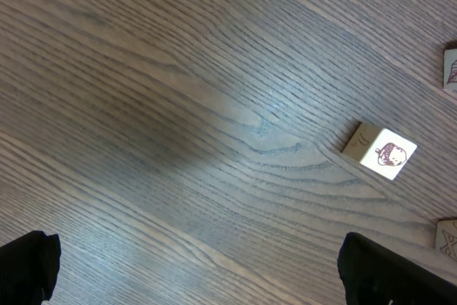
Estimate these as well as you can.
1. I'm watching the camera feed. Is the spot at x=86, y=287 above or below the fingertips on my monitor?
Below
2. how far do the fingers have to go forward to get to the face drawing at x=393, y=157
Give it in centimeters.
~11.2 centimeters
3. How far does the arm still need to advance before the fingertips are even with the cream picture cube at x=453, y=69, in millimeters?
~146 millimeters
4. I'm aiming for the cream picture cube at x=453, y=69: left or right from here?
Right
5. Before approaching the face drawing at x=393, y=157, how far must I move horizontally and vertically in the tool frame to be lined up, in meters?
Right by 0.151 meters / down by 0.024 meters
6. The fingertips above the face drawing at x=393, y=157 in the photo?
No
